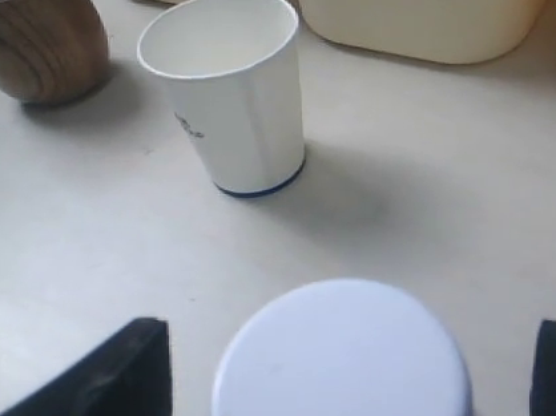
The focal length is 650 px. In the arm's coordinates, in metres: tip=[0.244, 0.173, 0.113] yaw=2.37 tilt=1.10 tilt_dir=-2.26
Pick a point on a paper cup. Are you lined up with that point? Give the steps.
Paper cup: pixel (220, 51)
Where the gripper would land if lowered vertically: (355, 364)
Error right in the image: about -0.083 m
Error up in the image: about 0.225 m
Image right, in the arm's axes = (cos(yaw), sin(yaw)) = (cos(2.37), sin(2.37)) = (-0.717, 0.697)
Image up, in the arm's axes = (-sin(yaw), cos(yaw)) = (-0.697, -0.717)
Move = error right * image right + error up * image up = -0.083 * (-0.717, 0.697) + 0.225 * (-0.697, -0.717) = (-0.097, -0.219) m
New position = tip + move = (0.244, 0.173) + (-0.097, -0.219) = (0.147, -0.046) m
Length of the move = sqrt((-0.097)^2 + (-0.219)^2) = 0.240 m
Lined up (within 0.02 m)? 0.240 >= 0.02, so no
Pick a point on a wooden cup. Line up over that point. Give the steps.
Wooden cup: pixel (31, 24)
Where the gripper would land if lowered vertically: (355, 364)
Error right in the image: about -0.194 m
Error up in the image: about 0.258 m
Image right, in the arm's axes = (cos(yaw), sin(yaw)) = (cos(2.37), sin(2.37)) = (-0.717, 0.697)
Image up, in the arm's axes = (-sin(yaw), cos(yaw)) = (-0.697, -0.717)
Move = error right * image right + error up * image up = -0.194 * (-0.717, 0.697) + 0.258 * (-0.697, -0.717) = (-0.041, -0.320) m
New position = tip + move = (0.244, 0.173) + (-0.041, -0.320) = (0.203, -0.147) m
Length of the move = sqrt((-0.041)^2 + (-0.320)^2) = 0.323 m
Lined up before the move (within 0.02 m)? 0.323 >= 0.02, so no
